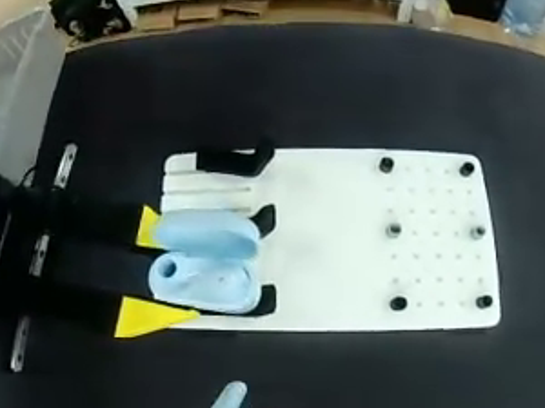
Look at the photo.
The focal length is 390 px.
Question: The spot at (20, 0) is how far from the camera?
Answer: 1.774 metres

Question: what is distance of the flat white board at (415, 267) to the camera
Answer: 0.300 metres

Question: So how far is the spot at (20, 0) from the flat white board at (415, 267)?
Answer: 2.602 metres

Question: Which one is deeper in the image, the spot at (73, 231) or the spot at (60, 379)?
Answer: the spot at (60, 379)

Question: what depth is the spot at (233, 330) at
Answer: 0.294 metres

